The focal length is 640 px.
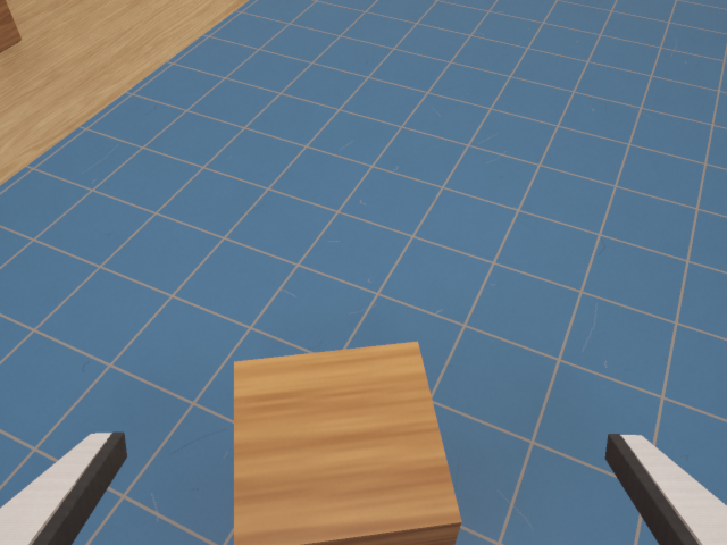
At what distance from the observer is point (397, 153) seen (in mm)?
277

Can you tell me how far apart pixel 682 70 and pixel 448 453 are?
25.2 centimetres

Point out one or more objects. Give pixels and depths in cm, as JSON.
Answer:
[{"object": "cube", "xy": [340, 451], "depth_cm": 13.5}]

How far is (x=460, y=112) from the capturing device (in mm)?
298

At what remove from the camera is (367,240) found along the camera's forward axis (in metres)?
0.241

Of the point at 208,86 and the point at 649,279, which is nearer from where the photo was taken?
the point at 649,279

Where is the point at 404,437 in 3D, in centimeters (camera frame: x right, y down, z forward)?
(0.9, 3.6, 13.7)

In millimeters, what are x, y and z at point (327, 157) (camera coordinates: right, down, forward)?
(-15, -50, 275)

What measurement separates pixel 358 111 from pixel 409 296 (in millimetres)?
115

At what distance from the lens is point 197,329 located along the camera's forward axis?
8.33 inches

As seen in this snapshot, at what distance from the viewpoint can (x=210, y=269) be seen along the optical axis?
230 mm

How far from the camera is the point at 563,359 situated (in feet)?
0.670

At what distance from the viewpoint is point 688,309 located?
0.717 ft

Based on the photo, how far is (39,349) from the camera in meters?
0.206

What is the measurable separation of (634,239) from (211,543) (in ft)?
0.596

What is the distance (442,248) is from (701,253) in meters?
0.096

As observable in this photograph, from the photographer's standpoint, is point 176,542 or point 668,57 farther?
point 668,57

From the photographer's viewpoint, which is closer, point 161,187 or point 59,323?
point 59,323
